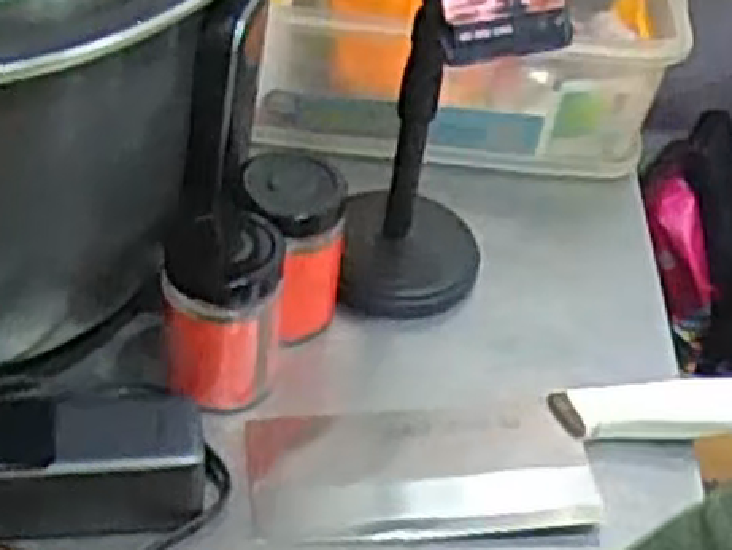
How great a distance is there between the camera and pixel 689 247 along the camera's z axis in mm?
1292

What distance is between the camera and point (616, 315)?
809mm

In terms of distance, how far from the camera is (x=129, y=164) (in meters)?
0.71

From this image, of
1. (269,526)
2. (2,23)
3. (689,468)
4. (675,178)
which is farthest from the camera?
(675,178)

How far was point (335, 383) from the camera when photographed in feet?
2.39

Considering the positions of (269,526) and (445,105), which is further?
(445,105)

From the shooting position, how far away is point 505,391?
0.73 m

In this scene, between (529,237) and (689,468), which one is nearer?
(689,468)

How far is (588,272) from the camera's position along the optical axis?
2.742 feet

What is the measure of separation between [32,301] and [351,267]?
0.20m

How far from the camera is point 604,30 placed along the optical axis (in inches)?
38.08

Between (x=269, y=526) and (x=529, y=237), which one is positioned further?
(x=529, y=237)

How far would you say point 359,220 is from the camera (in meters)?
0.81

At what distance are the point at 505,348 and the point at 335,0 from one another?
0.982 feet

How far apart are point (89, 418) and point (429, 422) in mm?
194

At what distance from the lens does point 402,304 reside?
30.67 inches

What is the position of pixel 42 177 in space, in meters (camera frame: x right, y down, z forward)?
(-0.187, -0.057, 0.700)

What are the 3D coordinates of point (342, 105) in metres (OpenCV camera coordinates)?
(-0.017, -0.119, 0.872)

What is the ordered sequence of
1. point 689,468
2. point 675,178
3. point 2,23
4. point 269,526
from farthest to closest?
point 675,178, point 689,468, point 269,526, point 2,23

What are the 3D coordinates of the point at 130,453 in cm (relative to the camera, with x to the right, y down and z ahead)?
(-12.0, 9.2, 62.4)

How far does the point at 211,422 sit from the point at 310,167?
156 mm

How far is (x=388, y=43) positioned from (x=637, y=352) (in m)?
0.26

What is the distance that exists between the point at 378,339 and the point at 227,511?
0.17 meters
